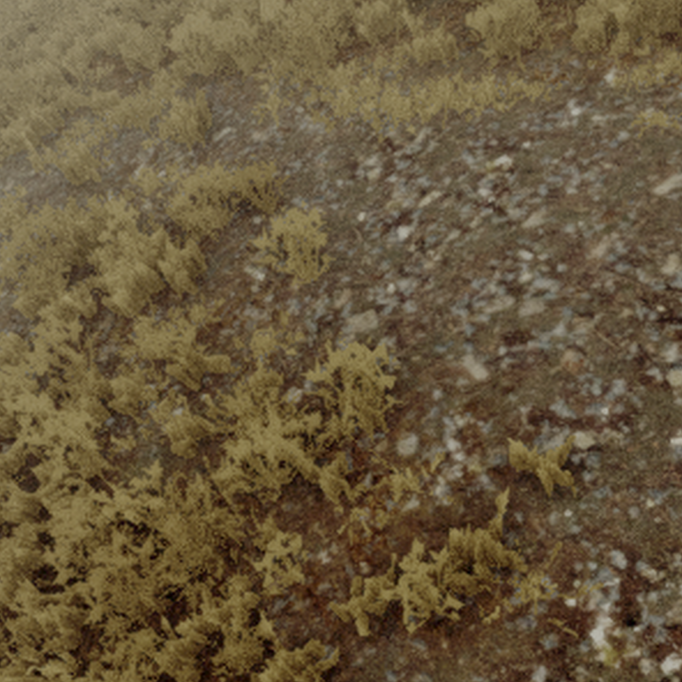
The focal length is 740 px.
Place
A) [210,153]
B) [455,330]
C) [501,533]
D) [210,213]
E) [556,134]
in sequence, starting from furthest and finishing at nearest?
[210,153] → [210,213] → [556,134] → [455,330] → [501,533]

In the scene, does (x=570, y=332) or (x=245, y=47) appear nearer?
(x=570, y=332)

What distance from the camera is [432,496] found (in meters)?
4.91

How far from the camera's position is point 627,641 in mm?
3936

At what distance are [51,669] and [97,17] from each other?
9560mm

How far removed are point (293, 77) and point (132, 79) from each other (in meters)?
2.63

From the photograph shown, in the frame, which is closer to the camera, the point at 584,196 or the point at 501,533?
the point at 501,533

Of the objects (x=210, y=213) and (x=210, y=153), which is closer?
(x=210, y=213)

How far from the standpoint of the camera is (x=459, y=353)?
562 centimetres

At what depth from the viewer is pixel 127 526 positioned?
17.0 feet

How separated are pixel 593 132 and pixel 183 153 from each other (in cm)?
441

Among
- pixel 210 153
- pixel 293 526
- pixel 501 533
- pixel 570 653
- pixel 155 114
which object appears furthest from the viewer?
pixel 155 114

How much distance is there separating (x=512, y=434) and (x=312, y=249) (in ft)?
9.12

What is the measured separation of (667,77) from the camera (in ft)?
22.2

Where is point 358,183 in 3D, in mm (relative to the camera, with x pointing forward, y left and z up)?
(7308, -144, 1407)

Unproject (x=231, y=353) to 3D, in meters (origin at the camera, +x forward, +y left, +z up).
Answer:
(6.44, 0.96, -0.15)

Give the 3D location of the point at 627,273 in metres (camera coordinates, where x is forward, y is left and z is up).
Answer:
(5.59, -2.06, 0.44)

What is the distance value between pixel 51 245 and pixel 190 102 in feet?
7.22

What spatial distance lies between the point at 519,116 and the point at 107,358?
4.35 meters

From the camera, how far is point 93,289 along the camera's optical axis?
7.72m

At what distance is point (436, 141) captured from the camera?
7293 mm

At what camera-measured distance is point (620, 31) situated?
280 inches

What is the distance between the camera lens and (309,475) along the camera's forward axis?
522 centimetres
